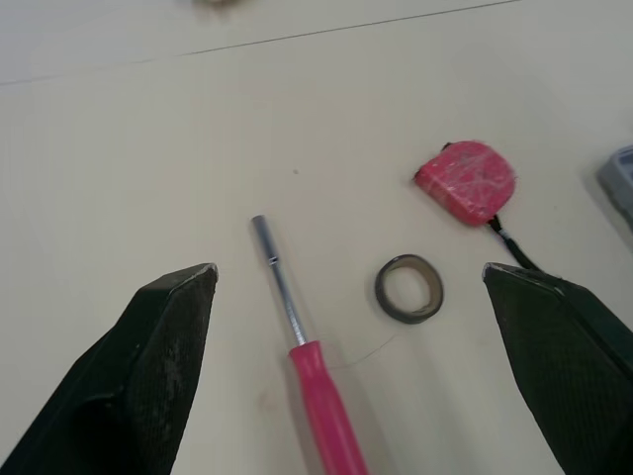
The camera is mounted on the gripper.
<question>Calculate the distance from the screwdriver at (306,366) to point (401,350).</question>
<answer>roughly 62mm</answer>
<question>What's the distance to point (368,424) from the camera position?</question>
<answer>roughly 219mm</answer>
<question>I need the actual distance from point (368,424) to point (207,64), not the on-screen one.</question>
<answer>roughly 301mm</answer>
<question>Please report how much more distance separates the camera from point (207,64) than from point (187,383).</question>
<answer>roughly 245mm</answer>
